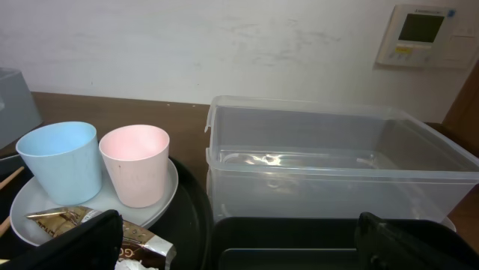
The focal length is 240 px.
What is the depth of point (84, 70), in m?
0.58
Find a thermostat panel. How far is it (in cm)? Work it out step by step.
Location: (423, 34)
Edges: (386, 33), (448, 38)
Size in the image = √((448 − 386)² + (38 − 33)²) = 62 px
Physical size ≈ 14.1 cm
Depth = focal length × physical size ÷ size in the image = 240 × 14.1 ÷ 62 = 54.6 cm
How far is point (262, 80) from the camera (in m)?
0.60
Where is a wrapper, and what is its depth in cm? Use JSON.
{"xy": [138, 241], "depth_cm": 20.9}
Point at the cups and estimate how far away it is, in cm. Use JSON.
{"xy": [135, 165], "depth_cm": 24.6}
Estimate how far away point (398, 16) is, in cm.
51.4
